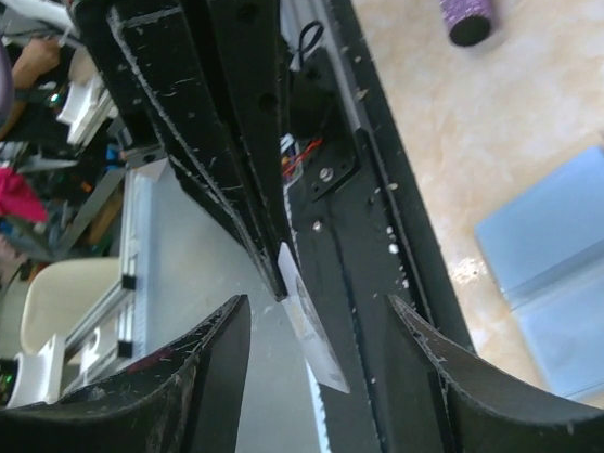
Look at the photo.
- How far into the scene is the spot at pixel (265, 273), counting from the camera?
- Roughly 19.4 cm.
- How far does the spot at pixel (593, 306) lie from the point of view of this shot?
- About 25.9 cm.
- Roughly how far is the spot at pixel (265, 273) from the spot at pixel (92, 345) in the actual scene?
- Best guess: 77.0 cm.
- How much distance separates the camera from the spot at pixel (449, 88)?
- About 40.0 cm from the camera.
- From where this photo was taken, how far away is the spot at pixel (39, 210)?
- 319.6 cm or so.
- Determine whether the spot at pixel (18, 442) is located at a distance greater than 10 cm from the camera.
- nope
